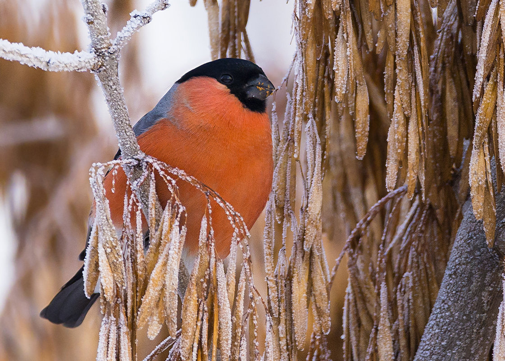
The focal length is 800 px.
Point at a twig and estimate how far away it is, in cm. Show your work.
Position in the image: (363, 226)
Edge pixels: (328, 288), (404, 184)
Size in pixels = √((404 − 328)² + (288 − 184)²) = 129 px
True size ≈ 5.8 cm
Depth = focal length × true size ÷ size in pixels = 800 × 5.8 ÷ 129 = 36.0 cm
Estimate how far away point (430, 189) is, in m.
0.349
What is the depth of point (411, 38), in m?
0.319
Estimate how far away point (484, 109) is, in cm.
29.7
